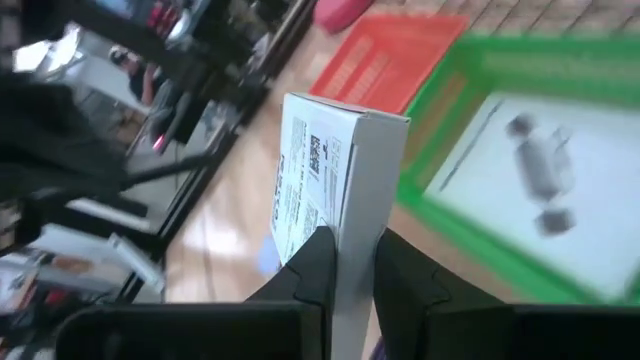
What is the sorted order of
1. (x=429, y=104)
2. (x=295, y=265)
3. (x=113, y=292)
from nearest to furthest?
1. (x=295, y=265)
2. (x=429, y=104)
3. (x=113, y=292)

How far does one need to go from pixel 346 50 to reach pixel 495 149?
199 mm

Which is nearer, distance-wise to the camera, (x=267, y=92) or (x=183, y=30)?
(x=267, y=92)

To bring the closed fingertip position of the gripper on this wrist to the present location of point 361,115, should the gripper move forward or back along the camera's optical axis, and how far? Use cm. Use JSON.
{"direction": "back", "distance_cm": 2.5}

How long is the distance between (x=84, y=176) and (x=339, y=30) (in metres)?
0.416

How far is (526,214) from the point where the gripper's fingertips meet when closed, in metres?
0.112

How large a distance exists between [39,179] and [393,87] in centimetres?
29.2

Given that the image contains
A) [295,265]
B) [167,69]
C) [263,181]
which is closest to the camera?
[295,265]

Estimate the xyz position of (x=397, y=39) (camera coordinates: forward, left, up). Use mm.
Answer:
(309, -73, 137)

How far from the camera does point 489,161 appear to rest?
0.648 feet

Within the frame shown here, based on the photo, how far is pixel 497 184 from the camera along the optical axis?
187 mm

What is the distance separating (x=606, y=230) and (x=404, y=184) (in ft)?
0.345

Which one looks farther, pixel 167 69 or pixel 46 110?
pixel 167 69

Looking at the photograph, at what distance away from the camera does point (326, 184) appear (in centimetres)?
10.3

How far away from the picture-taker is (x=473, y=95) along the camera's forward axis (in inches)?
8.74

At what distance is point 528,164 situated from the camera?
0.179m

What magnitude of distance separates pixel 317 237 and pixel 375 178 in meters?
0.024

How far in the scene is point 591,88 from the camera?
16.2 cm

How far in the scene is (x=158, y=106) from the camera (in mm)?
966

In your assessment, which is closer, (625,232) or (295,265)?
(295,265)

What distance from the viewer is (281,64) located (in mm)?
615

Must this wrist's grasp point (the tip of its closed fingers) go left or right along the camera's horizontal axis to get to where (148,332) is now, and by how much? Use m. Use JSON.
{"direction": "left", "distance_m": 0.030}

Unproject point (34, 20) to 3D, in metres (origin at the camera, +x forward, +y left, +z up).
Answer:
(0.192, 0.170, 0.096)

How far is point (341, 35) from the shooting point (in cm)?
48.5

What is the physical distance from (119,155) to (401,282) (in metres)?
0.189

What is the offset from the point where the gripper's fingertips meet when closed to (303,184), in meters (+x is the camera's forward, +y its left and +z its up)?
(0.018, 0.017, 0.018)

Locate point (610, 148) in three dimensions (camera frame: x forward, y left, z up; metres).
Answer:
(0.152, -0.136, 0.016)
